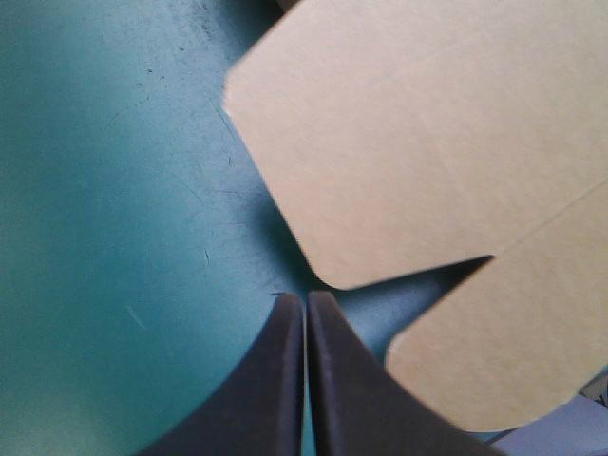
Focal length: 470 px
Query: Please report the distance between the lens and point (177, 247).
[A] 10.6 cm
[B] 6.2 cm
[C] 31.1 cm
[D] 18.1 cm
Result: [C] 31.1 cm
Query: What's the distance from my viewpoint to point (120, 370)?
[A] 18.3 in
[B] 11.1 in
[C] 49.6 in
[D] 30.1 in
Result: [B] 11.1 in
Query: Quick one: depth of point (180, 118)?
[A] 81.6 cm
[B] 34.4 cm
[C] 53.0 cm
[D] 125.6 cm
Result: [B] 34.4 cm
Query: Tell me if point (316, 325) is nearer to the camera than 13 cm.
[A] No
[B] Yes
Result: [B] Yes
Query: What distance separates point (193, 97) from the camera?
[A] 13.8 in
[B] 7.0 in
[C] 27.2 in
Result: [A] 13.8 in
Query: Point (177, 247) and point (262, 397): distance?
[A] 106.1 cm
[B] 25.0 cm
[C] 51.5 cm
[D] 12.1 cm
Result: [B] 25.0 cm
